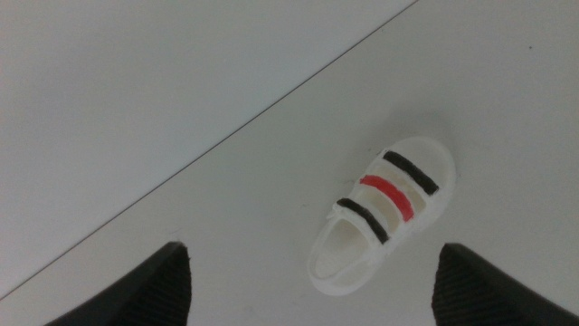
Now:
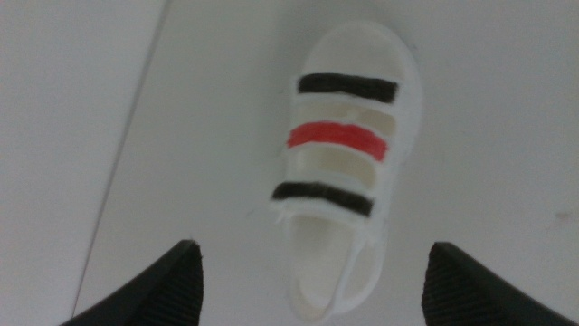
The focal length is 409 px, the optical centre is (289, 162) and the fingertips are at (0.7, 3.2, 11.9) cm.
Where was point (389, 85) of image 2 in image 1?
[434, 186]
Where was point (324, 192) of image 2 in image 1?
[367, 216]
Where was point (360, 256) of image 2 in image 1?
[358, 266]
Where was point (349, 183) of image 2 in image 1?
[382, 220]
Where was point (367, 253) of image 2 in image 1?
[363, 267]
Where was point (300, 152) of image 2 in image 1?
[364, 189]
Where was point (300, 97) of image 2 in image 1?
[382, 160]
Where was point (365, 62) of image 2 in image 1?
[428, 166]
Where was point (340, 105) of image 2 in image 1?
[401, 179]
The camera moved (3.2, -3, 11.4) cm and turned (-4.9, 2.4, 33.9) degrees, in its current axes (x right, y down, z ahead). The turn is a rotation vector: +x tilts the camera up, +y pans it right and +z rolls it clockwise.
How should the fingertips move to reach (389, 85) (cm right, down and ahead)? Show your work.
Same point in image 1: (434, 186)
Lens distortion: small
Without the rotation = (434, 186) rotated by (4.9, -2.4, -33.9) degrees = (396, 73)
Shift in y = 73 − 85 = -12 px
Pixels from centre = 73 − 162 = -89 px
Depth = (focal length × move down − pixels from centre × move ahead) / shift = (409 × (-3) − (-89) × 11.4) / (-12) = (-1227 − (-1014.6)) / (-12) = -212.4 / (-12) = 17.7 cm
Right of the camera = (x − centre x) × depth / focal length = (389 − 289) × 17.7 / 409 = 4.3 cm
Down from the camera = (y − centre y) × depth / focal length = (85 − 162) × 17.7 / 409 = -3.3 cm
From the fingertips = (right, down, depth) − fingertips = (4.3, -3.3, 17.7) − (0.7, 3.2, 11.9) = (3.6, -6.5, 5.8) cm
Between the fingers? no
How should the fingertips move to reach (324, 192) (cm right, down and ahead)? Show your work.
Same point in image 1: (367, 216)
Lens distortion: small
Without the rotation = (367, 216) rotated by (4.9, -2.4, -33.9) degrees = (357, 135)
Shift in y = 135 − 192 = -57 px
Pixels from centre = 135 − 162 = -27 px
Depth = (focal length × move down − pixels from centre × move ahead) / shift = (409 × (-3) − (-27) × 11.4) / (-57) = (-1227 − (-307.8)) / (-57) = -919.2 / (-57) = 16.1 cm
Right of the camera = (x − centre x) × depth / focal length = (324 − 289) × 16.1 / 409 = 1.4 cm
Down from the camera = (y − centre y) × depth / focal length = (192 − 162) × 16.1 / 409 = 1.2 cm
From the fingertips = (right, down, depth) − fingertips = (1.4, 1.2, 16.1) − (0.7, 3.2, 11.9) = (0.7, -2.0, 4.2) cm
Between the fingers? no
